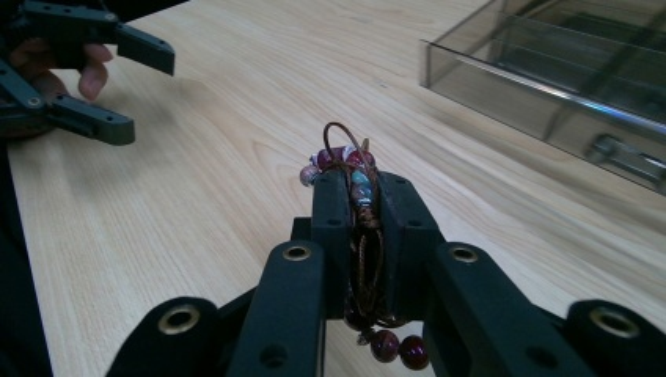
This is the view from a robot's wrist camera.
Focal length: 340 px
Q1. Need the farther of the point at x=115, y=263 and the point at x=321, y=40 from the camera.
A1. My answer is the point at x=321, y=40.

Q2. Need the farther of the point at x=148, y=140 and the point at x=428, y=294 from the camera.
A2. My answer is the point at x=148, y=140.

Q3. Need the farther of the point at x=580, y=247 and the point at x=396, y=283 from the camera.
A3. My answer is the point at x=580, y=247.

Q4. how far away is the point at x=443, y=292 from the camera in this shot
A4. I'd say 0.067 m.

